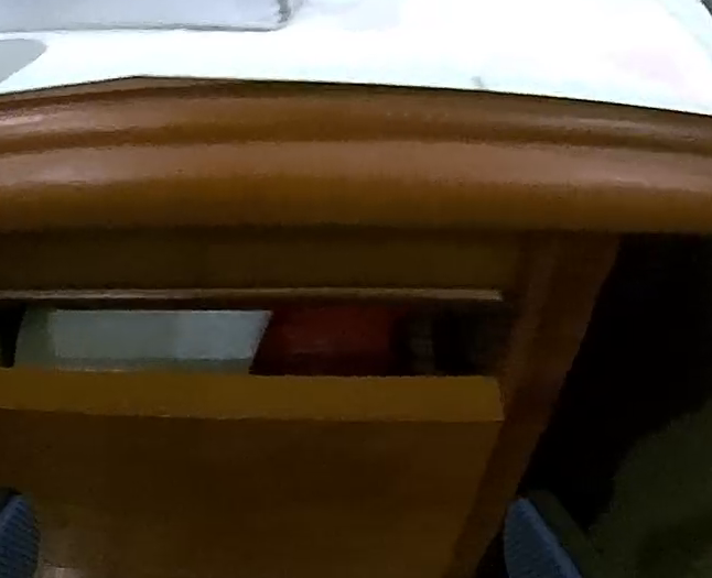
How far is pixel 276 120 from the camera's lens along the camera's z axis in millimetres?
126

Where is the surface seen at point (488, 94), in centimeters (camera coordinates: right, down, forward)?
(2.6, -3.7, 12.4)

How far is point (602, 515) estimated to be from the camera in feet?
1.330

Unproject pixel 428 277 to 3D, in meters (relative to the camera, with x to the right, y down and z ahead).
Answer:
(0.021, -0.003, 0.194)

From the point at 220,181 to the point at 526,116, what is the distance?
61mm

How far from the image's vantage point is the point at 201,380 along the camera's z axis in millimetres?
208

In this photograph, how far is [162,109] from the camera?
0.125 metres

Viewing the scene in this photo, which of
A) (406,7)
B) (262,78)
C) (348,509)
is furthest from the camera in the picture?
(348,509)

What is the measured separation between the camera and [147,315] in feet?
0.793

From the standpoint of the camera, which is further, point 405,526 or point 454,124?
point 405,526

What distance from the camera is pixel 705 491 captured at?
27.9cm

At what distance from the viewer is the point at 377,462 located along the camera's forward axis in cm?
21.5

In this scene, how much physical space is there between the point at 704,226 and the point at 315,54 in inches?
3.60

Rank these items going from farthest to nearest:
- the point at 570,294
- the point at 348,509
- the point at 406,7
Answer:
the point at 348,509
the point at 570,294
the point at 406,7

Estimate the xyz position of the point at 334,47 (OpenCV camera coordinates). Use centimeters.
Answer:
(-0.4, -4.9, 13.2)

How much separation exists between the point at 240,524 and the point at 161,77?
18.5 cm

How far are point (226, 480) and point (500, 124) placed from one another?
158 millimetres

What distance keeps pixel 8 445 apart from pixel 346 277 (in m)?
0.137

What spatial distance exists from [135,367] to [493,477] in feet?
0.501

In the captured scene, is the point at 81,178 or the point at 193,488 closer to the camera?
the point at 81,178

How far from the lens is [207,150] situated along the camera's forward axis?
0.128m

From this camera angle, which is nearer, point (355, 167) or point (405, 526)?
point (355, 167)

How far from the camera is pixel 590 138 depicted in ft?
0.419
